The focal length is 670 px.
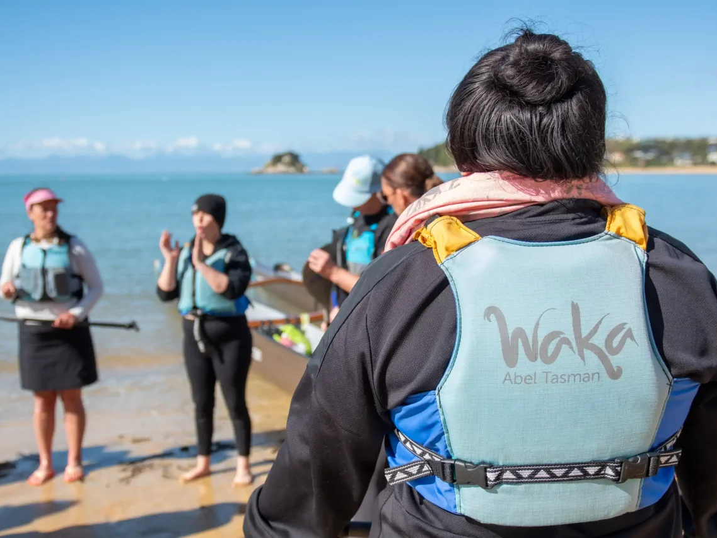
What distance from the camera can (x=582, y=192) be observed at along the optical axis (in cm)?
124

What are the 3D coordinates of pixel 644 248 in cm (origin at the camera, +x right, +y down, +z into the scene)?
(51, -4, 120)

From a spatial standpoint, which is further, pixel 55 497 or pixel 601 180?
pixel 55 497

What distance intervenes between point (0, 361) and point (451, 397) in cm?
807

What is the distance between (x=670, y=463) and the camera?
1.26 metres

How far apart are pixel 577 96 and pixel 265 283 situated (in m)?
9.45

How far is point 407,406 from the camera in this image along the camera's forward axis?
1.20 meters

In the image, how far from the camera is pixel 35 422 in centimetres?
438

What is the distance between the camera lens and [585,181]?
1253 mm

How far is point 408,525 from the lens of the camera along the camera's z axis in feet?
4.11

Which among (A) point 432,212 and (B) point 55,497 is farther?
(B) point 55,497

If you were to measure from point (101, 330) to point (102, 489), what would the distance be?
535 cm

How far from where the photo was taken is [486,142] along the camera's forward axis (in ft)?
4.03

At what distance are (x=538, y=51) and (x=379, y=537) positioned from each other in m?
0.99

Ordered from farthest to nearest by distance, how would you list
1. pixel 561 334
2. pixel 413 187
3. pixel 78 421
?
pixel 78 421 > pixel 413 187 > pixel 561 334

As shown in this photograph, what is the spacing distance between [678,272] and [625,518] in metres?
0.47

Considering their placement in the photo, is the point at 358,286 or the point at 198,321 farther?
the point at 198,321

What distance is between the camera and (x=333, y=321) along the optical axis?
128 cm

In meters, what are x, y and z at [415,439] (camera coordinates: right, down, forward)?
(0.10, 0.31, 1.23)

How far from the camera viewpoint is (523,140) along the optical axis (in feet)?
3.93

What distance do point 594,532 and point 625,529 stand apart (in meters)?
0.07

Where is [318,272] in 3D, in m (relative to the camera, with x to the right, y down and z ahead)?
(-0.23, 0.02, 3.73)

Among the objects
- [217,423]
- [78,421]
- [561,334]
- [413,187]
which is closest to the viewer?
[561,334]
